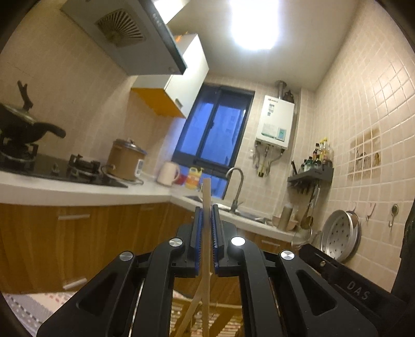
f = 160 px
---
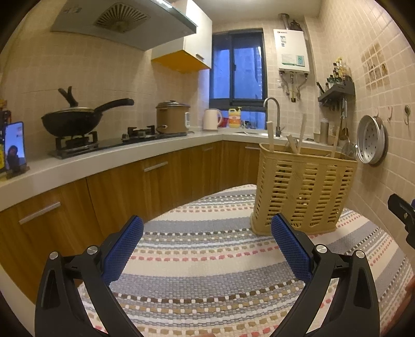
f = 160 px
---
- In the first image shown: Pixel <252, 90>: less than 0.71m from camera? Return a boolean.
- false
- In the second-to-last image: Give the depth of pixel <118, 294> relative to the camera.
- 0.04m or so.
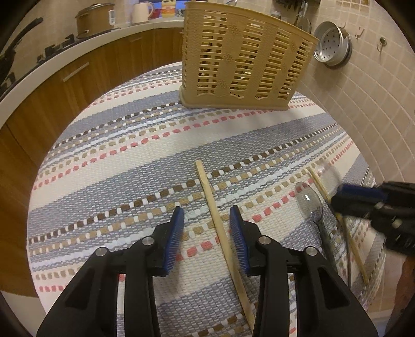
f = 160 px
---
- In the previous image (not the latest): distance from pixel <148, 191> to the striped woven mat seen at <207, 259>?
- It's about 0.47m.
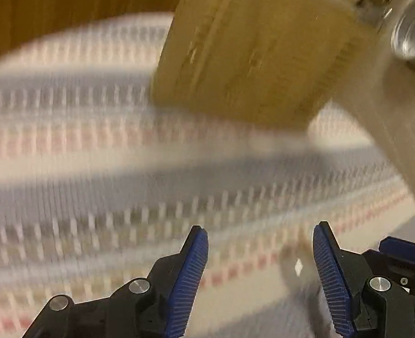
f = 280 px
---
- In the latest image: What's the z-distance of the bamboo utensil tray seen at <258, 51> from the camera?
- It's 0.22m away.
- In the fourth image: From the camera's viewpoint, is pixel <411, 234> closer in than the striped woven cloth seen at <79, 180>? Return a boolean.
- false
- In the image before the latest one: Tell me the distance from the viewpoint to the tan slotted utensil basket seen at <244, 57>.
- 0.15m, roughly.
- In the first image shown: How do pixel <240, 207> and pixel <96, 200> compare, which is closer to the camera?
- Pixel <96, 200> is the nearer one.
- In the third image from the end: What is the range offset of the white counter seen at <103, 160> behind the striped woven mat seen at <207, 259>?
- My estimate is 0.18m.
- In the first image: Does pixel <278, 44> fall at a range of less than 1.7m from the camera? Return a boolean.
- true
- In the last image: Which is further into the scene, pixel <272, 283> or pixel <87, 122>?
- That would be pixel <87, 122>.
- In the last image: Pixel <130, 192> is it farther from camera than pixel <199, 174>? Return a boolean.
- false
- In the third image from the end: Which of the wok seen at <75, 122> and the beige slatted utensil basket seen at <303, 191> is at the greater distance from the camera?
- It would be the wok.
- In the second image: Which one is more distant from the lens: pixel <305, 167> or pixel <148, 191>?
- Pixel <148, 191> is the more distant one.
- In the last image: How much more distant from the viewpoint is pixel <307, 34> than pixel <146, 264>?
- Close to 0.03m.
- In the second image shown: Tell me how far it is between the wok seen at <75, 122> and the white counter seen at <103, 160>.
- They're about 0.25m apart.
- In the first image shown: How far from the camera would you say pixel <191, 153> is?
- Approximately 1.82m.
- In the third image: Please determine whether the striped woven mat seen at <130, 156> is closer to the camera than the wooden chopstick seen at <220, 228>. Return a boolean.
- false
